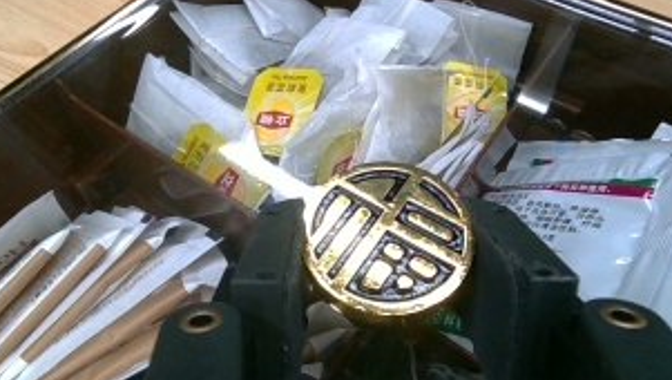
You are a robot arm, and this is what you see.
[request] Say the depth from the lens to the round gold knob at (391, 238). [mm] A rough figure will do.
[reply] approximately 87 millimetres
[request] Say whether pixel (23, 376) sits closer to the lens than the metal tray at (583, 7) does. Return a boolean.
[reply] true
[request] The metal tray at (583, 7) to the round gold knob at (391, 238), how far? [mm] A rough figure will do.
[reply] approximately 127 millimetres
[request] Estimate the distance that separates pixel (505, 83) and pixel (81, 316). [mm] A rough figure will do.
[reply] approximately 158 millimetres
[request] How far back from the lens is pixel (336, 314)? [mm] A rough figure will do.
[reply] approximately 105 millimetres
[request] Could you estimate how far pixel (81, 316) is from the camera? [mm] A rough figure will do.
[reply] approximately 135 millimetres
